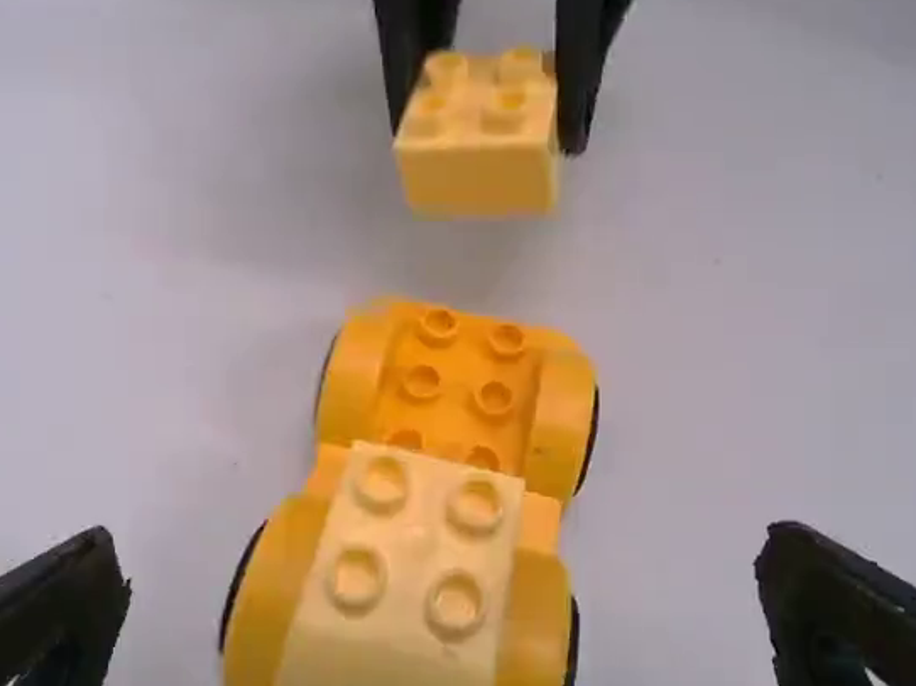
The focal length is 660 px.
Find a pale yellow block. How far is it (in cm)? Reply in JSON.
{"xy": [394, 637], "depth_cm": 10.0}
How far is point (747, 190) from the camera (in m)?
0.226
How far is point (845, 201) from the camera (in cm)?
22.7
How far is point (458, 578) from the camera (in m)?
0.105
